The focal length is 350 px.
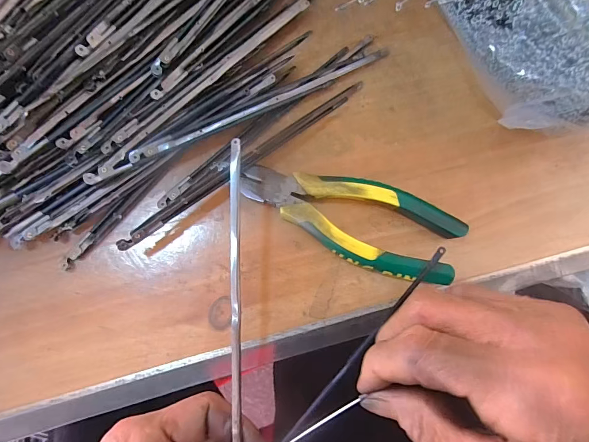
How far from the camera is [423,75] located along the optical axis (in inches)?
9.99

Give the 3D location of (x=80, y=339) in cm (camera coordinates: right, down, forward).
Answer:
(-13.2, 7.3, 21.4)

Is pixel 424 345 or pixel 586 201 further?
pixel 586 201

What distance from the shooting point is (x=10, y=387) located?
8.14 inches

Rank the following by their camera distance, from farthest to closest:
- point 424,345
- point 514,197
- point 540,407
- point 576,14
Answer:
point 514,197
point 576,14
point 424,345
point 540,407

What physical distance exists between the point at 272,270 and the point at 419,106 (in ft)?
0.514

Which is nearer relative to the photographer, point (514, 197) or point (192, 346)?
point (192, 346)

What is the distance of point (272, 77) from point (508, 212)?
0.186 metres

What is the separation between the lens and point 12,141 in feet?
0.607

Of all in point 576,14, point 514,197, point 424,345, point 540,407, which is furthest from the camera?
point 514,197

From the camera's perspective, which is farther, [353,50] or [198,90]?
[353,50]

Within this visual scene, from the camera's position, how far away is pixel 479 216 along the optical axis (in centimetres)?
23.8

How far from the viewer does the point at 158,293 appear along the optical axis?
222mm

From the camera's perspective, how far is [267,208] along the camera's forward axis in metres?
0.229

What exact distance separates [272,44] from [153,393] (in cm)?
24.2

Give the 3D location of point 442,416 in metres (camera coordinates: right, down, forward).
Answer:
(0.058, 0.077, 0.137)

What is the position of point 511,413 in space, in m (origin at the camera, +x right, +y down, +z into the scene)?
(0.068, 0.061, 0.109)

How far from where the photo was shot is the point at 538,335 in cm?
12.1

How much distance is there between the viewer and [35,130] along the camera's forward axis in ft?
0.627

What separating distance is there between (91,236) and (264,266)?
11.0cm

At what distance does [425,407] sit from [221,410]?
0.348 feet

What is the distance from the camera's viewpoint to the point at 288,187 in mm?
220

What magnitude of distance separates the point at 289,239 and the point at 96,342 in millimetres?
135
